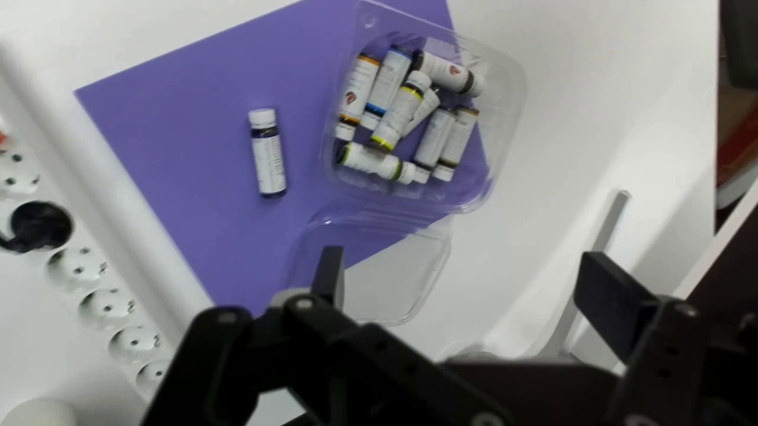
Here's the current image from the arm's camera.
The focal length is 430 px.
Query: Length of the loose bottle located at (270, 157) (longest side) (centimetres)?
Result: It's 7.7 cm long.
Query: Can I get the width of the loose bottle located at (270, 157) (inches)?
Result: The loose bottle located at (270, 157): about 1.0 in.
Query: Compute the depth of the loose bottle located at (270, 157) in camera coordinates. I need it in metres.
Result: It's roughly 0.382 m from the lens.
